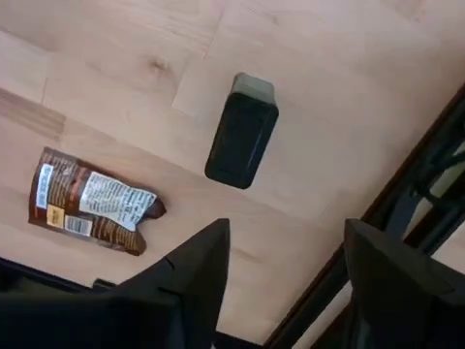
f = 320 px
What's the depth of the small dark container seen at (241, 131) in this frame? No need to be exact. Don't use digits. One hundred eighty-five millimetres.
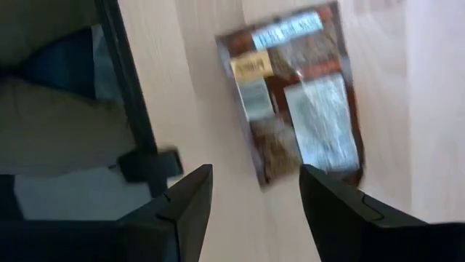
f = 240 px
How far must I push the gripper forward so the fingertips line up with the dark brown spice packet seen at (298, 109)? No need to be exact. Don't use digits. Forty-eight millimetres.
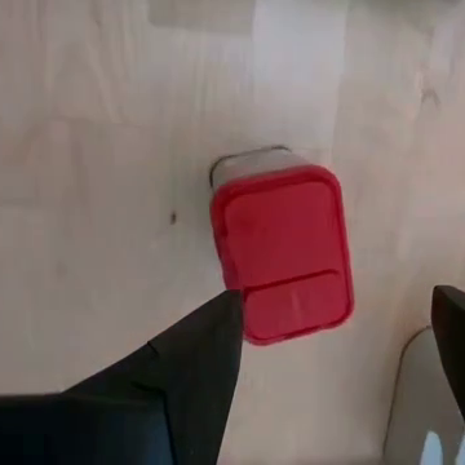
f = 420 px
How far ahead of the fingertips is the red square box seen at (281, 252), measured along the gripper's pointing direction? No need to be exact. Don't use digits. Forty-two millimetres.
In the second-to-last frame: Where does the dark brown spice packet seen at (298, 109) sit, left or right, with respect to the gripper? Right.
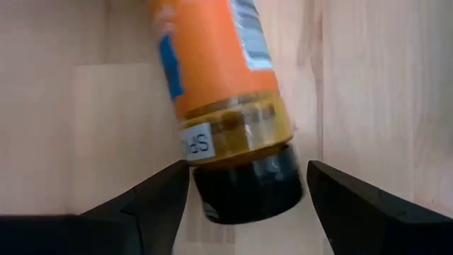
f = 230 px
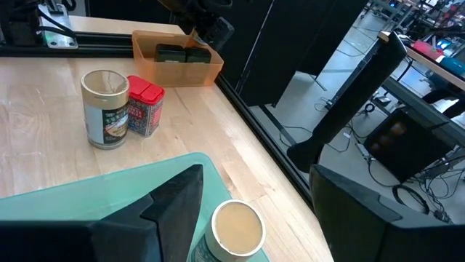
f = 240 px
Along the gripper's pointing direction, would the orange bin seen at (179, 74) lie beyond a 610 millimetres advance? No.
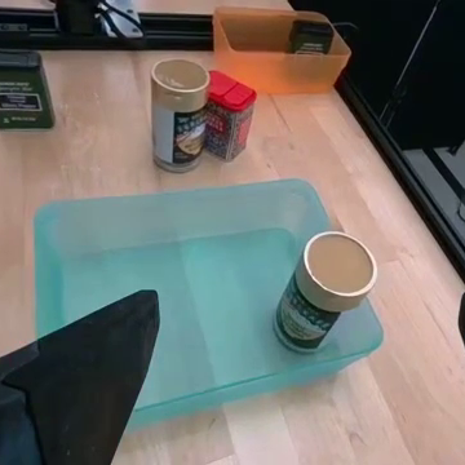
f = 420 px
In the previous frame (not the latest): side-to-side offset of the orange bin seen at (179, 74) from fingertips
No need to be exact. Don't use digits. Left: one hundred thirty-one millimetres.
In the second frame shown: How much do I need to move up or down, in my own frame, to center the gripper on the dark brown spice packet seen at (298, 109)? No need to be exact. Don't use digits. Up: seventeen millimetres.
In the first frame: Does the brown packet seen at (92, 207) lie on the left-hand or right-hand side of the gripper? Left.
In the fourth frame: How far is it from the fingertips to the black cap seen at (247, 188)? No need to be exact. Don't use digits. Twenty-six millimetres.
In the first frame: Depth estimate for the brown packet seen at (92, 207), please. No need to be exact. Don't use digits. Two hundred eighty-four millimetres.
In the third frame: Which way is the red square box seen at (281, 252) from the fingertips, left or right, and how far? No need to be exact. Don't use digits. Left: sixteen millimetres.
